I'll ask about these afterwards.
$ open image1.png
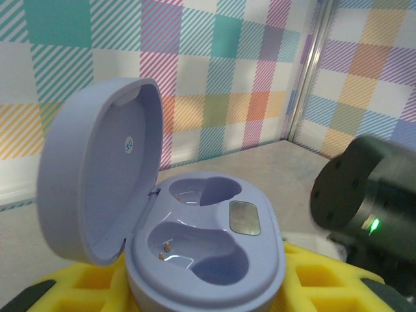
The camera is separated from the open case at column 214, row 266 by 6.5 cm.
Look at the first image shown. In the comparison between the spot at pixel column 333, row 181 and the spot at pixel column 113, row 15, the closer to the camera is the spot at pixel column 333, row 181.
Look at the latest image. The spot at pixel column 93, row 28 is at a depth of 41.2 cm.
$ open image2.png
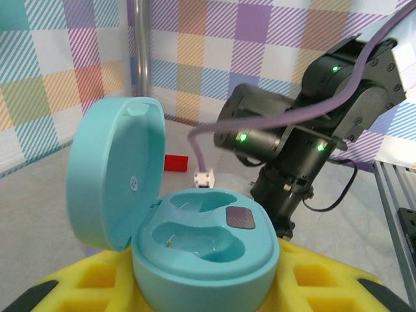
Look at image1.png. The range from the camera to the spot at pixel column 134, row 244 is 6.4 cm.
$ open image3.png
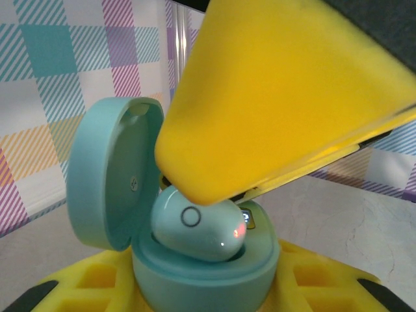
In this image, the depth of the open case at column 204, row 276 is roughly 5.1 cm.
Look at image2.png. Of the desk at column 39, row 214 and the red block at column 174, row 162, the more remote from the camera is the red block.
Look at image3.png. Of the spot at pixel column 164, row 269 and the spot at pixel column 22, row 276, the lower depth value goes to the spot at pixel column 164, row 269.
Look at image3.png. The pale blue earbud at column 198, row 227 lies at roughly 5.4 cm from the camera.
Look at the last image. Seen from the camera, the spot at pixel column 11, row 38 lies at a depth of 42.2 cm.
